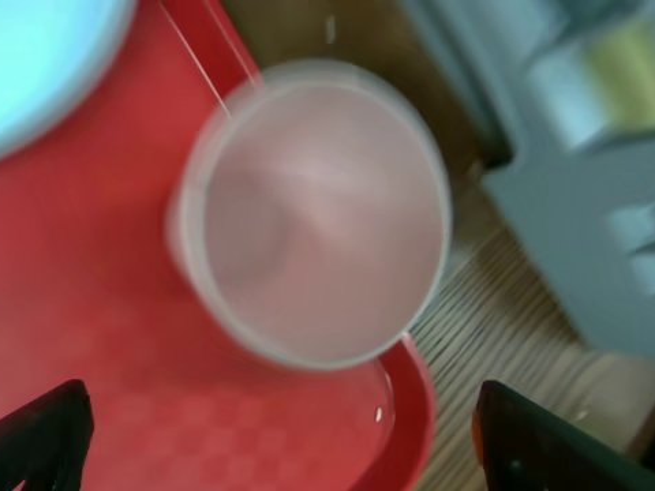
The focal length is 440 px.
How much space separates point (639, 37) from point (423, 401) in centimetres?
17.2

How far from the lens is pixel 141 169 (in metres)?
0.167

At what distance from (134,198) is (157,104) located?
3.9 centimetres

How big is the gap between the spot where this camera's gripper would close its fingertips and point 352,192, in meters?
0.071

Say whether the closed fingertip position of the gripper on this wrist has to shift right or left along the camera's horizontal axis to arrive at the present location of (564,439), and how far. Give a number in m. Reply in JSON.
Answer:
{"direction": "right", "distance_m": 0.046}

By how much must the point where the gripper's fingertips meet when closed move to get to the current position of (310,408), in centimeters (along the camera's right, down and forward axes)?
(0.2, 4.1, 11.0)

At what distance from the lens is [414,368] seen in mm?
216

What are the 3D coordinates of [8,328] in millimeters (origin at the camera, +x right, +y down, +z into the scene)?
(-113, 29, 146)

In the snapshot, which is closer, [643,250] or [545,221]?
[643,250]

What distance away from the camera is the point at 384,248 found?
136mm

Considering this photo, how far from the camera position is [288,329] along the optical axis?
0.121 meters

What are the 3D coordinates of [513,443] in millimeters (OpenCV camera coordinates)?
(34, 36, 83)

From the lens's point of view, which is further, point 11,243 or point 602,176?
point 602,176

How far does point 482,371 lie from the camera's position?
0.858ft

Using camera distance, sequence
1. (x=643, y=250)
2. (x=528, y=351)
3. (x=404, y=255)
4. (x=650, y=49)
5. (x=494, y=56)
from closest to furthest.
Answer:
(x=404, y=255)
(x=650, y=49)
(x=494, y=56)
(x=643, y=250)
(x=528, y=351)

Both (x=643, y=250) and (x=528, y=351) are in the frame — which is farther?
(x=528, y=351)

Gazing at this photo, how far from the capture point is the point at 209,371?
181mm

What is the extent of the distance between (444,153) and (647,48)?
0.308 feet

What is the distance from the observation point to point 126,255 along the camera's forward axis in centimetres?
16.5

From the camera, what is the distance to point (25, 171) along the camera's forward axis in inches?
5.83

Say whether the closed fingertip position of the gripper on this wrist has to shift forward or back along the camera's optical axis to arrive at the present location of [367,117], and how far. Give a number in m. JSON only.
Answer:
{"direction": "forward", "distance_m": 0.028}

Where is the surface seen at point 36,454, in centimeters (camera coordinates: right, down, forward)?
(-5.0, 3.6, 7.0)

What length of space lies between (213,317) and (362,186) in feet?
0.288

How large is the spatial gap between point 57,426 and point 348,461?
0.166m

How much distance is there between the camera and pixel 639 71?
0.181 meters

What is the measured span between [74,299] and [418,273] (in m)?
0.123

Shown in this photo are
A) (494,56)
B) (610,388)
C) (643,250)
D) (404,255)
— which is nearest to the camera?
(404,255)
